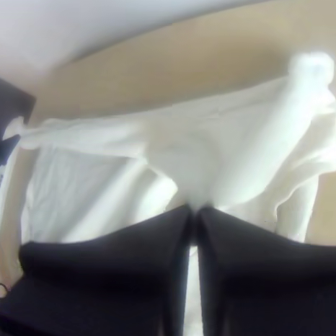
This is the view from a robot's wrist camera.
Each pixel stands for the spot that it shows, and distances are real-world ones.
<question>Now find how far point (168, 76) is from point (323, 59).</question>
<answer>That's roughly 22.0 cm.</answer>
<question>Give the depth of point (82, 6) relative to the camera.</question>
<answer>Point (82, 6) sits about 52.8 cm away.</answer>
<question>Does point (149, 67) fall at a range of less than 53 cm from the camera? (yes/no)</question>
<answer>yes</answer>
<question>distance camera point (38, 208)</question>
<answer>I'd estimate 45.9 cm.</answer>
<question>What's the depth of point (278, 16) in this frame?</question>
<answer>Point (278, 16) sits about 25.5 cm away.</answer>
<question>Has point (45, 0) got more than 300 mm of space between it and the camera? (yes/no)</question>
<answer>yes</answer>
